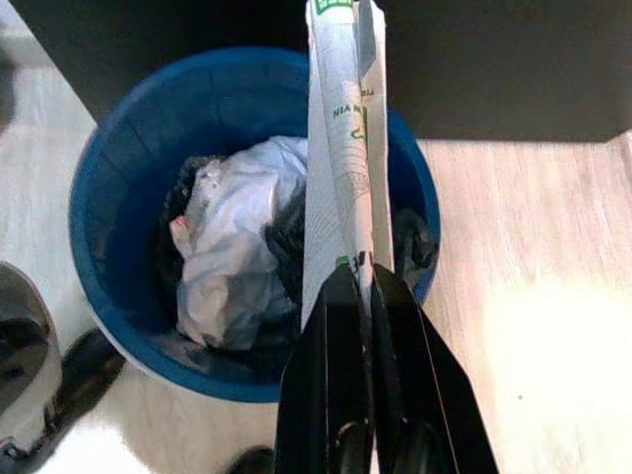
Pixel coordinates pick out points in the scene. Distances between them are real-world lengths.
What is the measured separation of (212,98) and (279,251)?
0.558 feet

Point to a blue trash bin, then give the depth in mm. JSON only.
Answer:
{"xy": [127, 178], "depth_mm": 436}

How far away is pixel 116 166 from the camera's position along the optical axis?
0.410 metres

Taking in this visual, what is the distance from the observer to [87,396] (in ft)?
1.916

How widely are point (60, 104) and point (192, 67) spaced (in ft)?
1.216

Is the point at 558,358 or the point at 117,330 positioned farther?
the point at 558,358

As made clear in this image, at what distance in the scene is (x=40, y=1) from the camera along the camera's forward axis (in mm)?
406

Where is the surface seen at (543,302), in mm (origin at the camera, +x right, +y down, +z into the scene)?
(348, 99, 706)

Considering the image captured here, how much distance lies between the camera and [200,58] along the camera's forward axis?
40.6cm

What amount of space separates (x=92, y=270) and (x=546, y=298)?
0.637 m

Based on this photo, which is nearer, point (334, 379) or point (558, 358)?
point (334, 379)

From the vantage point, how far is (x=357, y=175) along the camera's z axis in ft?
0.392

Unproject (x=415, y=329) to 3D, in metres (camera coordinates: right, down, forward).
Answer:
(0.018, 0.016, 0.082)

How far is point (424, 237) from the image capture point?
360 mm

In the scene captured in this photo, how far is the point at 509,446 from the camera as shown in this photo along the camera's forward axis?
0.651 meters

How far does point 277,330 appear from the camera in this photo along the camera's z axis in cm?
50.0

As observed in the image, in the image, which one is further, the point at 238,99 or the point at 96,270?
the point at 238,99

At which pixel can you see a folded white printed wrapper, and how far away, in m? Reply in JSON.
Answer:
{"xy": [346, 133], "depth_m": 0.127}

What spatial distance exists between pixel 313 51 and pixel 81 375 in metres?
0.570
